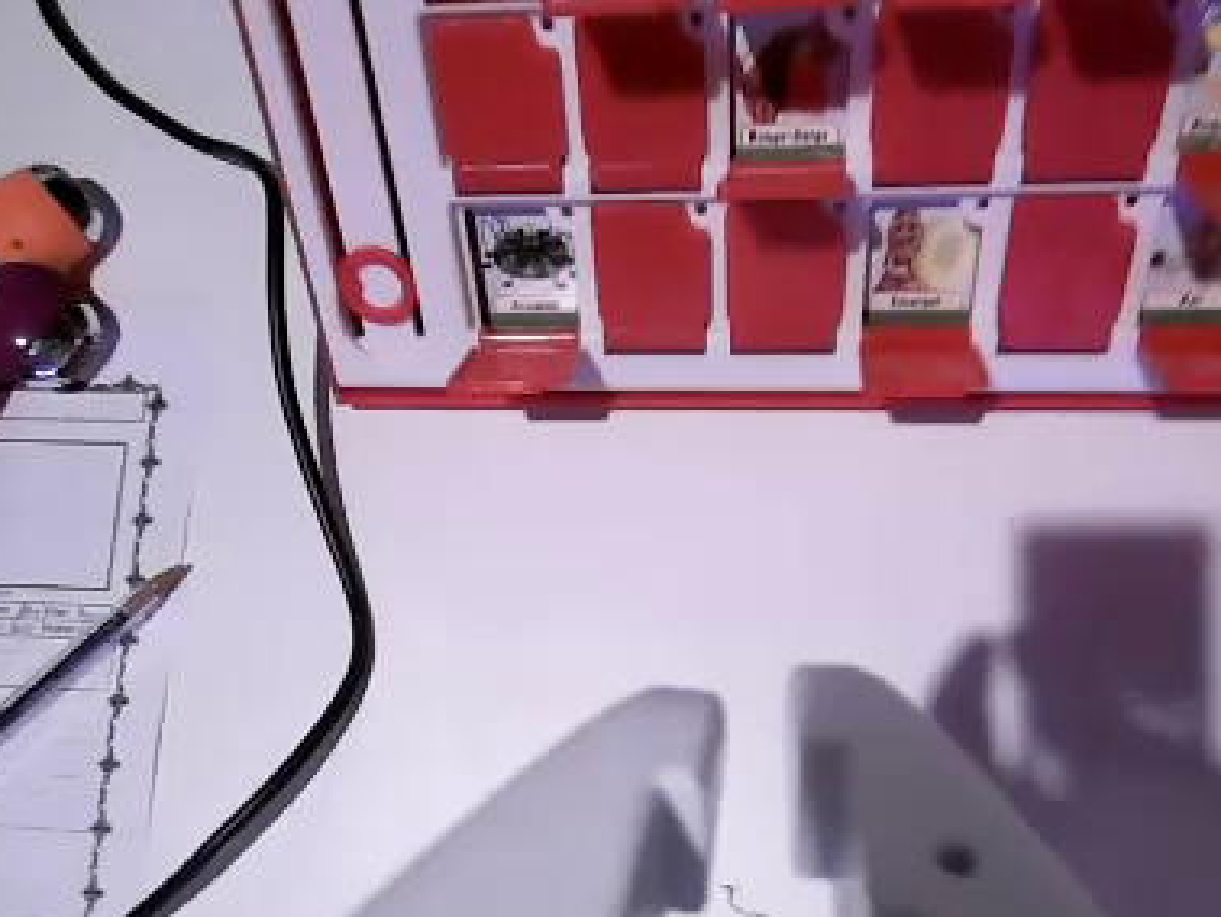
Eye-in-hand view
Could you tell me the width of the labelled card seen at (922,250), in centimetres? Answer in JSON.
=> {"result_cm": 2.4}
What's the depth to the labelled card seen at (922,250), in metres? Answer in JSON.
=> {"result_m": 0.255}
